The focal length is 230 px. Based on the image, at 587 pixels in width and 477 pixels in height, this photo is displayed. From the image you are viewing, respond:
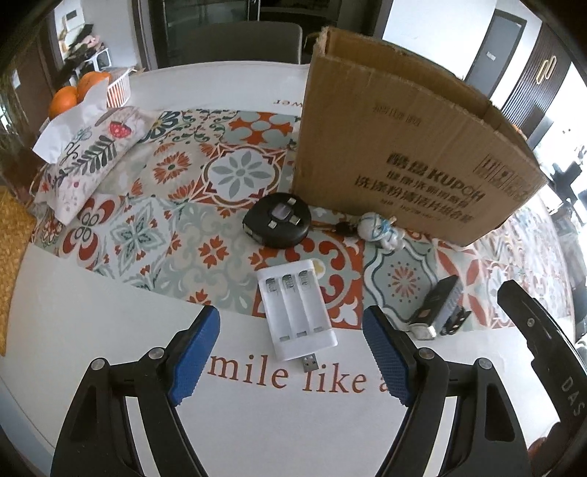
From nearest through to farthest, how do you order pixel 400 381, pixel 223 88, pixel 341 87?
pixel 400 381
pixel 341 87
pixel 223 88

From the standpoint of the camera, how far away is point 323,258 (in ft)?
0.670

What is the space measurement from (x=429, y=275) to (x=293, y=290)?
14.7cm

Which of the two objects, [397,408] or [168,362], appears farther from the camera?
[397,408]

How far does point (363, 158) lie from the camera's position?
0.155 metres

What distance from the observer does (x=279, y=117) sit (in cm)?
30.0

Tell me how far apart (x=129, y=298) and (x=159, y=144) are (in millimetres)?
219

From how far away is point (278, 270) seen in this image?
17.9 cm

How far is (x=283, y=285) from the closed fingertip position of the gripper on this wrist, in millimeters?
52

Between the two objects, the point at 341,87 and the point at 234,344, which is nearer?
the point at 341,87

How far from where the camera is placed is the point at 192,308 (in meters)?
0.173

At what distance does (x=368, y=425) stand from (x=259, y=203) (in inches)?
8.64

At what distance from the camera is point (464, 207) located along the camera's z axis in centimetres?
16.6

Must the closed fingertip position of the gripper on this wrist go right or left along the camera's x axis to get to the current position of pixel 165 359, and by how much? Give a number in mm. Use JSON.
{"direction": "left", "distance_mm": 47}

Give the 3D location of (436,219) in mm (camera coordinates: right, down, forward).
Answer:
(150, -31, 197)

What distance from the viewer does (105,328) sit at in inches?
5.97

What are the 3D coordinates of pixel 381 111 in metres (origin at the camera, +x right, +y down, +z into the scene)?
(0.057, -0.087, 0.115)

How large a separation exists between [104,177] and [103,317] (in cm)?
19.1

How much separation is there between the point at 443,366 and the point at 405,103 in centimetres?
13.9

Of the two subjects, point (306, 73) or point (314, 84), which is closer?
point (314, 84)

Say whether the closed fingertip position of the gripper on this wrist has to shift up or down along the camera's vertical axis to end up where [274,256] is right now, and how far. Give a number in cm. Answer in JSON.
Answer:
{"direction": "up", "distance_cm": 2.8}

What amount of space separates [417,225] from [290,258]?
141mm

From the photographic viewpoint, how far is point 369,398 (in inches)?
6.00

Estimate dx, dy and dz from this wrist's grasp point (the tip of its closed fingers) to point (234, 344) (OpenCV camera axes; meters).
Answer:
(-0.045, 0.041, 0.034)

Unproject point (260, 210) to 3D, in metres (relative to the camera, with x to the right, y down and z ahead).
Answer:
(-0.026, -0.034, 0.192)

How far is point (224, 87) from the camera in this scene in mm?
346

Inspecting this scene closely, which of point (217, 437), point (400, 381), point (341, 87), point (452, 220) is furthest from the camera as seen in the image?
point (452, 220)
